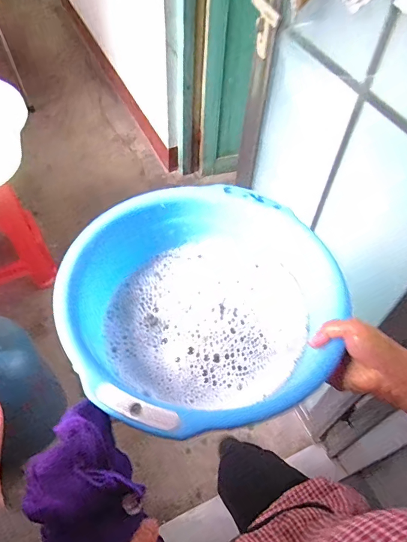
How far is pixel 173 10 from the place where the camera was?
140.2 cm

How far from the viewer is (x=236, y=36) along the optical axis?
1.44 metres

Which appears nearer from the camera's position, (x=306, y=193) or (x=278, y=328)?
(x=278, y=328)

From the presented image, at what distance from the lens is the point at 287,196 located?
1019 mm

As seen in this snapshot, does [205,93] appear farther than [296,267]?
Yes

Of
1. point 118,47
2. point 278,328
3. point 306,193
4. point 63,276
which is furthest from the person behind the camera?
point 118,47

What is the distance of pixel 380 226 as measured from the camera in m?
0.75

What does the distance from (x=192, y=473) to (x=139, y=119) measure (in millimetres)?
1746

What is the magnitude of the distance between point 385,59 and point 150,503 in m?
1.24

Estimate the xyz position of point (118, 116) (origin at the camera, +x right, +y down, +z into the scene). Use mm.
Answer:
(-456, -823, 2239)

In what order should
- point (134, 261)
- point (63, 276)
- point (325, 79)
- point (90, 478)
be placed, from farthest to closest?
1. point (325, 79)
2. point (134, 261)
3. point (63, 276)
4. point (90, 478)

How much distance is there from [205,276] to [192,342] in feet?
0.34

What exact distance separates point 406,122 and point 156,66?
1.61 metres

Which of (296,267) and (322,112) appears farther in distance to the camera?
(322,112)

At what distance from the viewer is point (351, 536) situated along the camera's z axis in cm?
23.5

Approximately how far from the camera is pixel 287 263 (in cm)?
53.7

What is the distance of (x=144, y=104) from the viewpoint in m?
2.14

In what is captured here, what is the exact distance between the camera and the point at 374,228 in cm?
76.2

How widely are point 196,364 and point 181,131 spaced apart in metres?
1.51

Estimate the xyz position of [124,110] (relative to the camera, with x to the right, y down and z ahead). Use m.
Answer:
(-0.422, -0.853, 2.236)

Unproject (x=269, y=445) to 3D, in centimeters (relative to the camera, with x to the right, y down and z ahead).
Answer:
(24.0, 63.0, 136.1)

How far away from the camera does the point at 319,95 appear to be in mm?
785

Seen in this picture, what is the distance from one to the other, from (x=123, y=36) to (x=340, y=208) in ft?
5.61
